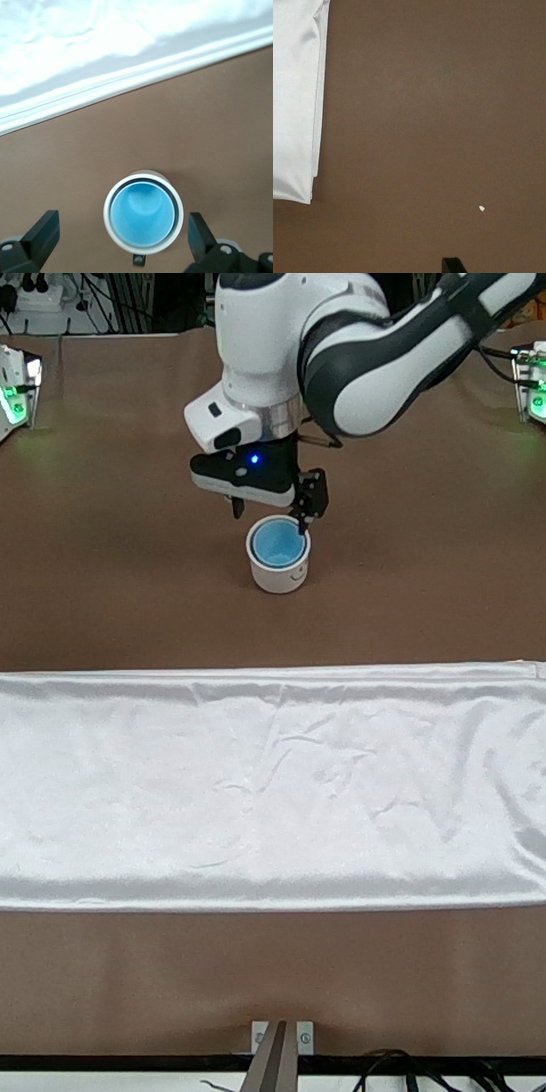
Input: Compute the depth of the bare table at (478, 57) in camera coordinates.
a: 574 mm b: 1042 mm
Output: a
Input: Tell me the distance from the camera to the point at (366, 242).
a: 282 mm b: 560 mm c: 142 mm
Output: b
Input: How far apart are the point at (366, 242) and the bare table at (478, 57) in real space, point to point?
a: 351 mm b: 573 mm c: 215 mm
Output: a
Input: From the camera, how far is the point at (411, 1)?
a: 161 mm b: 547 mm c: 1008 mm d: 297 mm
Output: b
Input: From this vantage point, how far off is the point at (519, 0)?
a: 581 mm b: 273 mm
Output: a
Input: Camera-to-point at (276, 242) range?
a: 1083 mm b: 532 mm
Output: b
